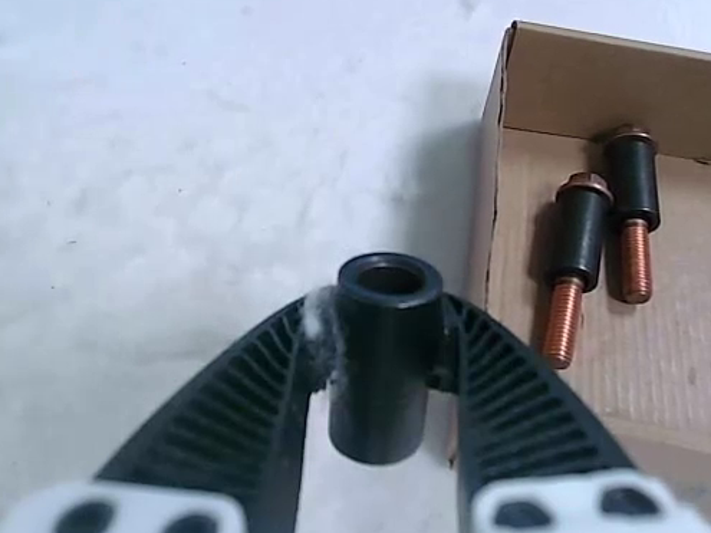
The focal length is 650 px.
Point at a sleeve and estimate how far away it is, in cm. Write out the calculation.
Pixel: (387, 367)
Edge pixels: (380, 465), (394, 253)
Apparent size = sqrt((394 - 380)^2 + (465 - 253)^2) = 212 px
Physical size ≈ 4.1 cm
Distance from the camera = focal length * physical size / apparent size = 650 * 4.1 / 212 = 12.6 cm
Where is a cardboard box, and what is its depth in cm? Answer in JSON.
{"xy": [655, 79], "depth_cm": 23.9}
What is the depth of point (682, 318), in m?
0.228
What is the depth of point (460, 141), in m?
0.283
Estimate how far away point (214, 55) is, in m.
0.301
